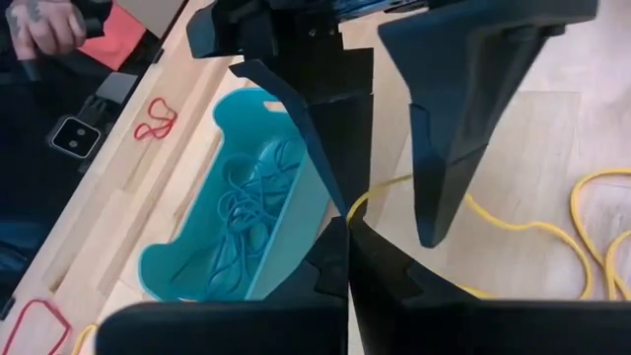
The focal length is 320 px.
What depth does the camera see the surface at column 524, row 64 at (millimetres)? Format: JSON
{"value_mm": 94}
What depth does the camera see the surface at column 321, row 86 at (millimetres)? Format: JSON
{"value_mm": 126}
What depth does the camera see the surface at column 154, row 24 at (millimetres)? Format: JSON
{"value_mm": 2001}
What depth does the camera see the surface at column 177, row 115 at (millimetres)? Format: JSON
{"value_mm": 384}
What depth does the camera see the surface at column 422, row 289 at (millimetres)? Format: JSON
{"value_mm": 63}
